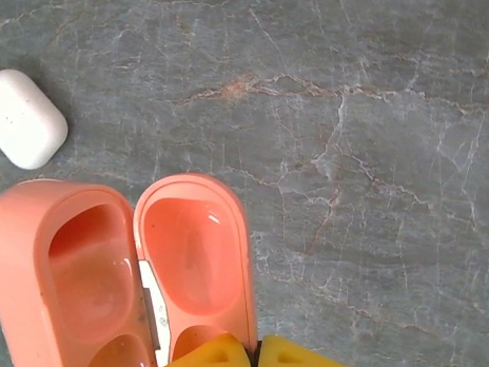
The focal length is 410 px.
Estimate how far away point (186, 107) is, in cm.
24.3
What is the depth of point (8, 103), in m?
0.247
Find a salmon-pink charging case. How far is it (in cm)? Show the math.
Pixel: (108, 290)
Edge pixels: (1, 325), (248, 249)
Apparent size = sqrt((248 - 1)^2 + (325 - 249)^2) = 258 px
Real size: about 5.2 cm
Depth = focal length * real size / apparent size = 410 * 5.2 / 258 = 8.3 cm
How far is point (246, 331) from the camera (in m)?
0.082
